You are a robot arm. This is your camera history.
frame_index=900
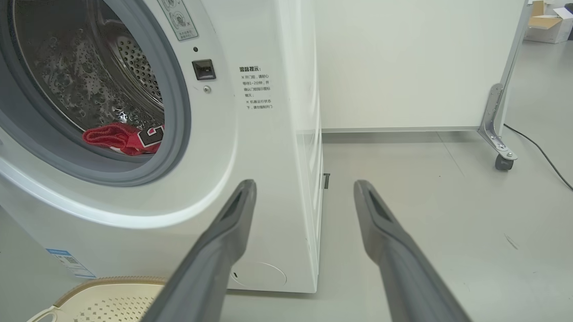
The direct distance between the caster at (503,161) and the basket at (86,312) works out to 1.089 meters.
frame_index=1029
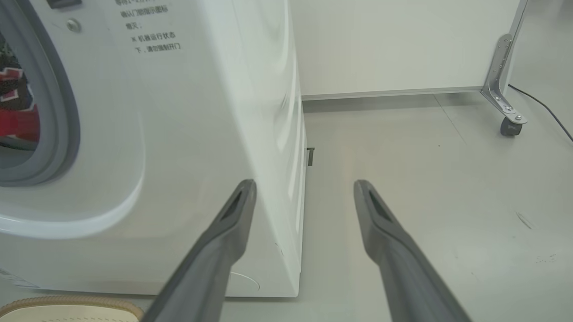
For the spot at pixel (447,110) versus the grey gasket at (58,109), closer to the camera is the grey gasket at (58,109).
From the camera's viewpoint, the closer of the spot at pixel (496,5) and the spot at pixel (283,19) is the spot at pixel (283,19).
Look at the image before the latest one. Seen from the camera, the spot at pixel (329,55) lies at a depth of 0.777 meters.
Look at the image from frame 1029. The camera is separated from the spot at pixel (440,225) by 0.490 meters.
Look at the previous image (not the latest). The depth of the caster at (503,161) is 0.729 meters.
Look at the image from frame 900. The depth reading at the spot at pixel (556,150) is 0.793 meters.
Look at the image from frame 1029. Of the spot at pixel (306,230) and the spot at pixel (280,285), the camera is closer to the spot at pixel (280,285).
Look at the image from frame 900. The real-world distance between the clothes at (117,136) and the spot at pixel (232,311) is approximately 0.391 meters.
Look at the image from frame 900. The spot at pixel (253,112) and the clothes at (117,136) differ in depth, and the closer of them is the spot at pixel (253,112).
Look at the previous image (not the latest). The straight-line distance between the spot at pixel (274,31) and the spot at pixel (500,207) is 0.752 meters.
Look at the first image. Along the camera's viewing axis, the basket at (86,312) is 0.431 meters out.
